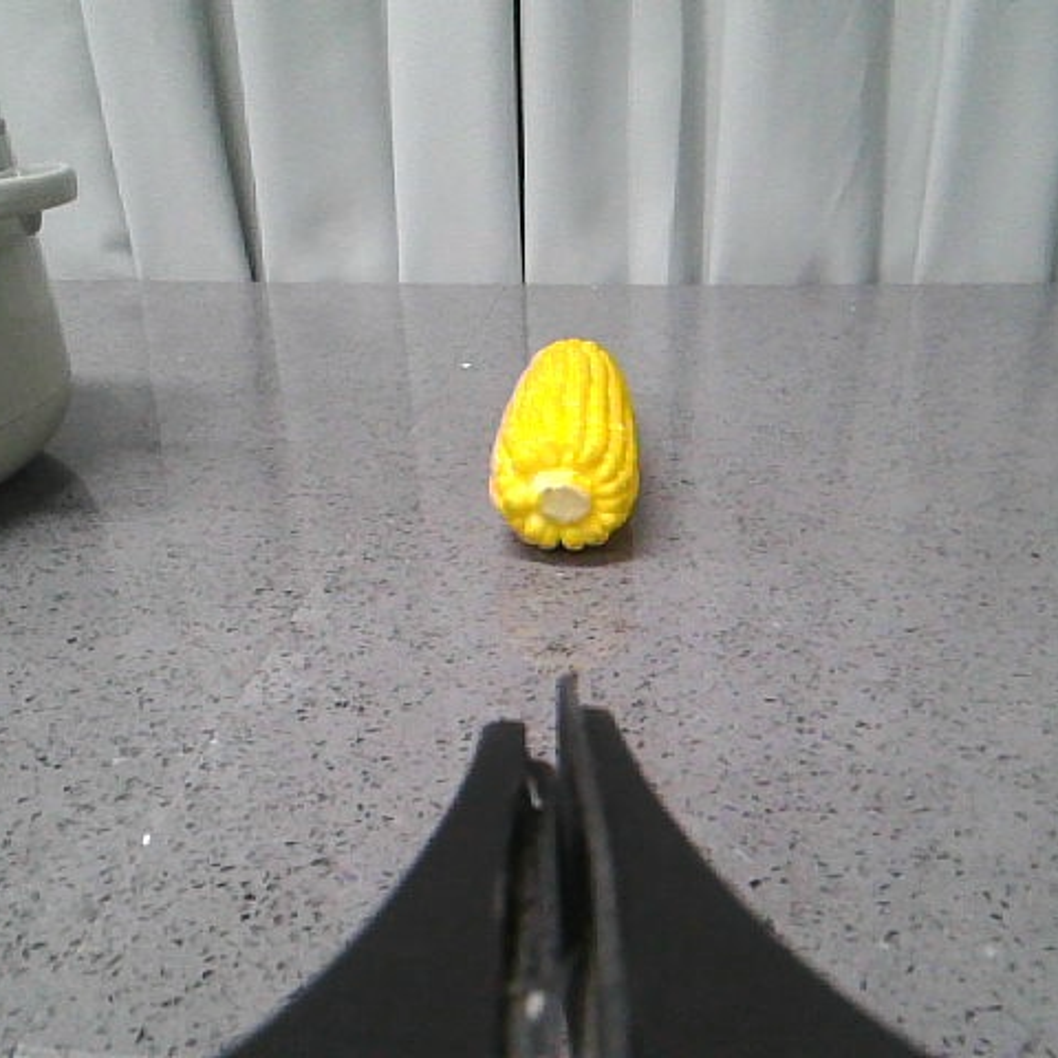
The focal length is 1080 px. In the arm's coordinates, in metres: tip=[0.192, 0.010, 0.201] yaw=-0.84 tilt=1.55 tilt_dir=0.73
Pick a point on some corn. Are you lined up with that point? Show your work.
Corn: at (565, 441)
Spot straight below the gripper: below the picture
Error right in the picture ~ 0.004 m
Error up in the picture ~ 0.244 m
Picture right, in the arm's axes = (cos(yaw), sin(yaw)) = (cos(-0.84), sin(-0.84)) = (0.667, -0.745)
Picture up, in the arm's axes = (-sin(yaw), cos(yaw)) = (0.745, 0.667)
Move = error right * picture right + error up * picture up = 0.004 * (0.667, -0.745) + 0.244 * (0.745, 0.667) = (0.184, 0.160) m
Target = tip + move = (0.192, 0.010) + (0.184, 0.160) = (0.376, 0.170) m
Distance to move = sqrt(0.184**2 + 0.160**2) = 0.244 m
Lined up (within 0.02 m)? 0.244 >= 0.02, so no
